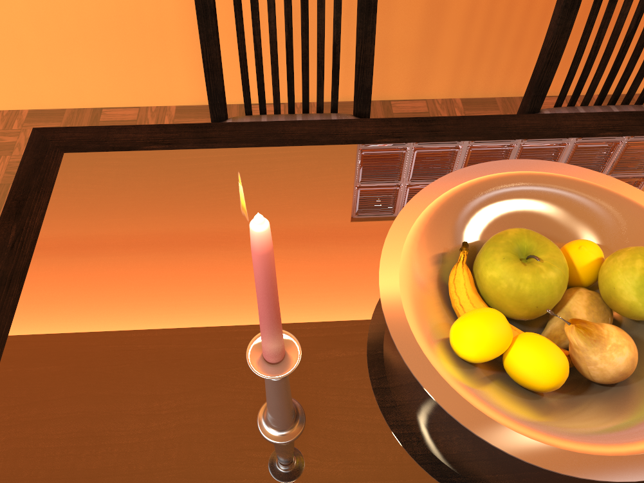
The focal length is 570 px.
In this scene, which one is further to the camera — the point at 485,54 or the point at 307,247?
the point at 485,54

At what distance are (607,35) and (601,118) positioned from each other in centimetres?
97

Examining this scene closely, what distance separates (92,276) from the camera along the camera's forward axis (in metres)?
0.61

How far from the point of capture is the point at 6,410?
52 cm

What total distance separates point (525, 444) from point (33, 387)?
1.43ft

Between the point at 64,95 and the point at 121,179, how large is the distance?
1091 millimetres

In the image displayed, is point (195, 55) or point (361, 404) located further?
point (195, 55)

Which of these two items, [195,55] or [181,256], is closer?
[181,256]

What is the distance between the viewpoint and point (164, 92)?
163 centimetres

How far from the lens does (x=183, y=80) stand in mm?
1598

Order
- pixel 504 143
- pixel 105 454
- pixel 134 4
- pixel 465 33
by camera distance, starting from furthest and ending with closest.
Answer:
pixel 465 33 → pixel 134 4 → pixel 504 143 → pixel 105 454

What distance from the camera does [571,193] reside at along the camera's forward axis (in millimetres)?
603

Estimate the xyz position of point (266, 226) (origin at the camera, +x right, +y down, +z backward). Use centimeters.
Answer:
(-3, -1, -29)

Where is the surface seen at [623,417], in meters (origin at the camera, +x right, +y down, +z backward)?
(0.24, 0.14, -0.46)

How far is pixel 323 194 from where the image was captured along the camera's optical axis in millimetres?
686

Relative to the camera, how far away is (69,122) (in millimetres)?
1614

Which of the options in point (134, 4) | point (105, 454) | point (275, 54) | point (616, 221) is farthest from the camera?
point (134, 4)

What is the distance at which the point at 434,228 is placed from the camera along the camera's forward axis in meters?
0.57

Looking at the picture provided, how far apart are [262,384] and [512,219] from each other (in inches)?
12.2

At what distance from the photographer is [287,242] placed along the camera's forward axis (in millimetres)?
641

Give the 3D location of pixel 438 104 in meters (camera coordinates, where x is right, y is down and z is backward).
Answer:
(0.34, -0.40, -1.69)

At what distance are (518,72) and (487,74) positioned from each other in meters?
0.09

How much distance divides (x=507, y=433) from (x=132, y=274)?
15.9 inches
